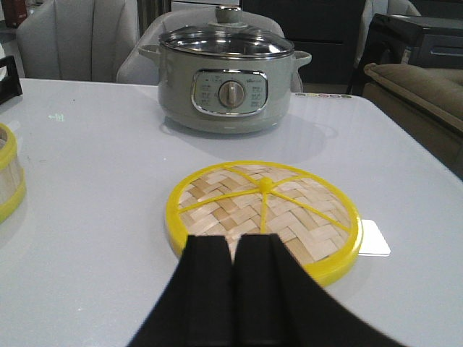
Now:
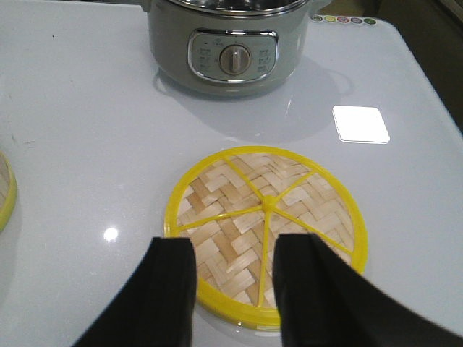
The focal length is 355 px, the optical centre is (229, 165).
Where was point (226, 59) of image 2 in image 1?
[224, 93]
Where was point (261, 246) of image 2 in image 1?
[259, 217]
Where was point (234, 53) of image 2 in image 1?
[231, 88]
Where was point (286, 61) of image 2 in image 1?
[275, 102]
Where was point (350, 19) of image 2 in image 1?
[329, 95]
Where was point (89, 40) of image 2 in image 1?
[105, 103]
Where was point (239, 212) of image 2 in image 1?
[237, 193]
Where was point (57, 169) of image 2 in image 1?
[66, 178]
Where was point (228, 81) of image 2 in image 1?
[226, 114]
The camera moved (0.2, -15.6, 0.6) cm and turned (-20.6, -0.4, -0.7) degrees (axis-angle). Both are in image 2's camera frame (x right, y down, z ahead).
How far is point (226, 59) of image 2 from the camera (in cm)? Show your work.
Same point in image 1: (224, 93)
Lens distortion: small
With the camera's turn undone = (224, 93) rotated by (20.6, 0.4, 0.7) degrees = (228, -57)
Disparity in y = -57 − 59 = -116 px
Pixels from centre = -57 − 165 = -222 px
Depth = (focal length × move down − pixels from centre × move ahead) / disparity = (355 × (-15.6) − (-222) × 0.6) / (-116) = (-5538 − (-133.2)) / (-116) = -5404.8 / (-116) = 46.6 cm
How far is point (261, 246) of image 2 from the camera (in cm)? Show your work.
Same point in image 1: (259, 217)
Lens distortion: small
With the camera's turn undone = (259, 217) rotated by (20.6, 0.4, 0.7) degrees = (262, 88)
Disparity in y = 88 − 246 = -158 px
Pixels from centre = 88 − 165 = -77 px
Depth = (focal length × move down − pixels from centre × move ahead) / disparity = (355 × (-15.6) − (-77) × 0.6) / (-158) = (-5538 − (-46.2)) / (-158) = -5491.8 / (-158) = 34.8 cm
